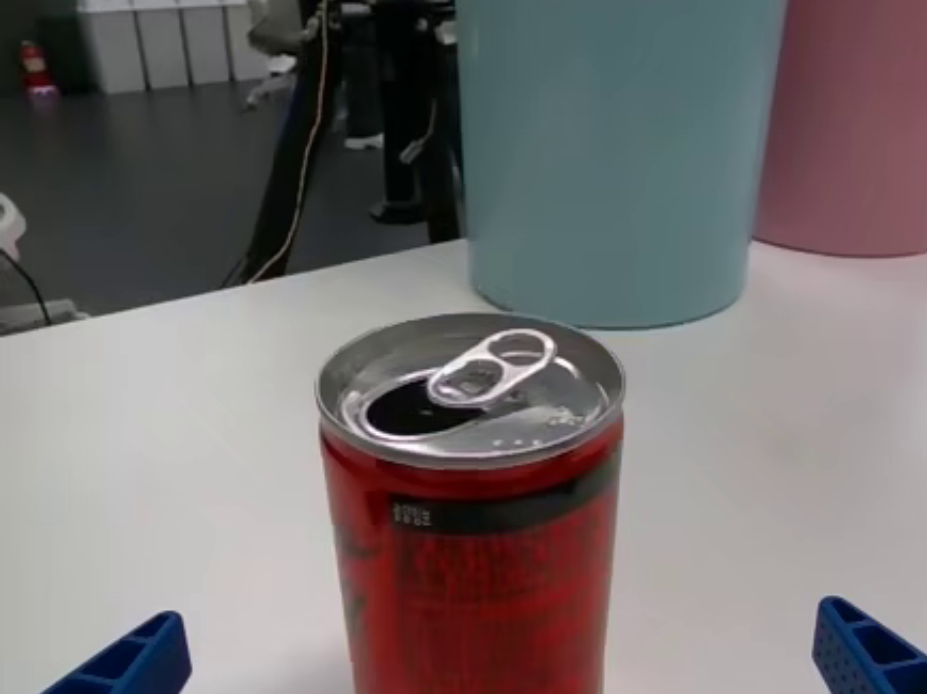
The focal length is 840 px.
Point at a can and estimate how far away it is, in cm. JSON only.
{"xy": [470, 500], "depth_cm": 12.5}
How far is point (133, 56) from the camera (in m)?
5.736
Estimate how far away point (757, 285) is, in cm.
45.4
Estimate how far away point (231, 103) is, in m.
5.562
